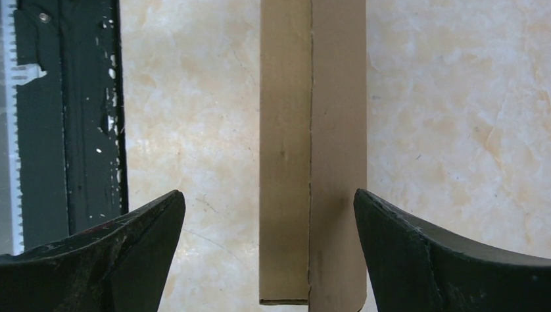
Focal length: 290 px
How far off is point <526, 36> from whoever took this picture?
Approx. 35.7 centimetres.
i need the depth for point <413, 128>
Approx. 35.2 centimetres.
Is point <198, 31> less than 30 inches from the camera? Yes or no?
Yes.
